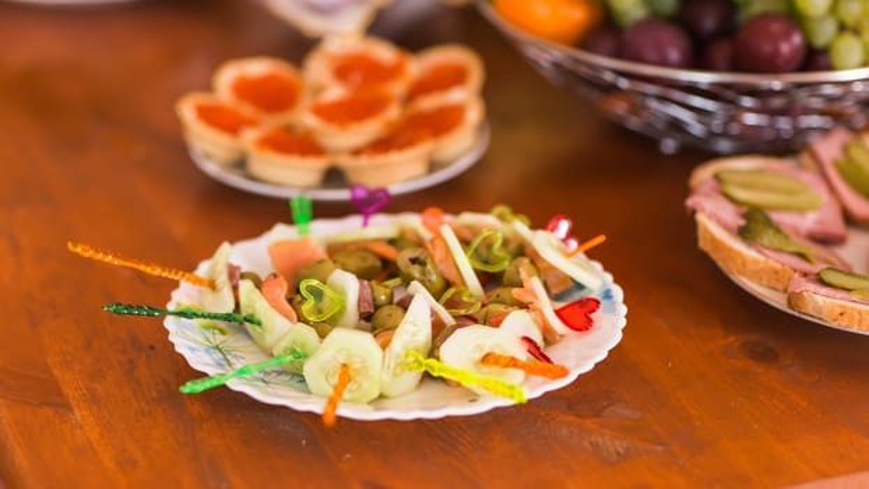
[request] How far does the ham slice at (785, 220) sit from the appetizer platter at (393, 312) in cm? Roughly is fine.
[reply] 26 centimetres
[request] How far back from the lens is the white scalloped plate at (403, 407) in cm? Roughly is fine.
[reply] 84 centimetres
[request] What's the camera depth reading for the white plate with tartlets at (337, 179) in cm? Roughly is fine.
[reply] 114 centimetres
